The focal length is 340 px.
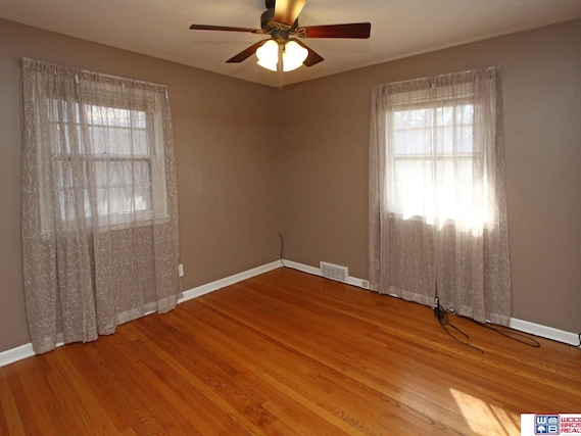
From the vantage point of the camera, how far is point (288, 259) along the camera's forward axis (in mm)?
4803

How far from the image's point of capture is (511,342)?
2.80 meters

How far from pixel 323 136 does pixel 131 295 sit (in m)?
2.79

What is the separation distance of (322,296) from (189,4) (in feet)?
9.68

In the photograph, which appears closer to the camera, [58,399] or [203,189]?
[58,399]

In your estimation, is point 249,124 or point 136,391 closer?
point 136,391

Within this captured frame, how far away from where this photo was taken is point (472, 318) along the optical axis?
10.4 ft

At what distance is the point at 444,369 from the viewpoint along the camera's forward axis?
244cm

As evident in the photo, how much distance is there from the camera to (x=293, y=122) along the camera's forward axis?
14.8ft

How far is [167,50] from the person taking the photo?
121 inches

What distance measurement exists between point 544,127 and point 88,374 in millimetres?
3892

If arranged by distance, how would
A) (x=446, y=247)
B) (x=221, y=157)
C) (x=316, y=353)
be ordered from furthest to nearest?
(x=221, y=157) > (x=446, y=247) > (x=316, y=353)

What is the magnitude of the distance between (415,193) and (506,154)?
847 millimetres

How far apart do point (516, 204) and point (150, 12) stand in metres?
3.21

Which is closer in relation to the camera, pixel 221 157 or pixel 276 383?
pixel 276 383

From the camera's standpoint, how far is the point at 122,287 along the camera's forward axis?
3.05 m

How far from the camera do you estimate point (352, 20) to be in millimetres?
2565

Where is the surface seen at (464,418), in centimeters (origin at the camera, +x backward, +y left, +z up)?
(-197, -99, -114)

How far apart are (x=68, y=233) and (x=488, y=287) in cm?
360

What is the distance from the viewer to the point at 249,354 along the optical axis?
262cm

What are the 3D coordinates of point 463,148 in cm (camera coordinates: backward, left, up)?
(-309, -154, 62)

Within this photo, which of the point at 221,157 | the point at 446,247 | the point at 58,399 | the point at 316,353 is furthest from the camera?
the point at 221,157

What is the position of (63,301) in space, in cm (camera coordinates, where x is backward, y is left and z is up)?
(-266, 183, -68)
